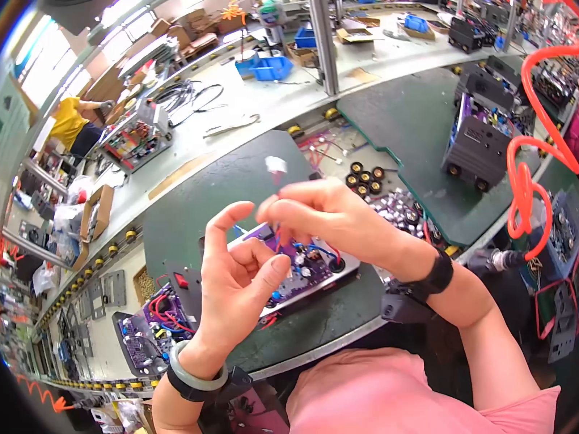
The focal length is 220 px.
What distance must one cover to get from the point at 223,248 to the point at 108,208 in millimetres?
924

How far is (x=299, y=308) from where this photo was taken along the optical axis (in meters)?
0.420

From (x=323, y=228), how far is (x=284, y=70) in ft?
2.794

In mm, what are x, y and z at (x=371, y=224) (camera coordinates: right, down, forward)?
(69, 7, 178)

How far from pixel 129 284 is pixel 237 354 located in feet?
1.970

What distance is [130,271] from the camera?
0.726m

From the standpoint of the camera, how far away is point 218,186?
2.040ft

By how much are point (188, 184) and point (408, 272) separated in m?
0.670

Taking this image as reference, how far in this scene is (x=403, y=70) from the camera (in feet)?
2.166

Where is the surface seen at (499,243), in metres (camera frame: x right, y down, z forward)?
(0.547, 0.077, 0.383)

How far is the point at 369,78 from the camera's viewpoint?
66.4 centimetres

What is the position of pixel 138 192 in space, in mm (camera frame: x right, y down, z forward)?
(-616, -94, 747)

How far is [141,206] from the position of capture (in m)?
0.707

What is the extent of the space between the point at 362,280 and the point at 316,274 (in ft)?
0.550

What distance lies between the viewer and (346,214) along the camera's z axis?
178 millimetres

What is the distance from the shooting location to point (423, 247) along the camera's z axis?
187 mm

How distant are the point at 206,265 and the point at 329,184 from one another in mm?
129

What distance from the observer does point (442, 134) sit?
508 millimetres
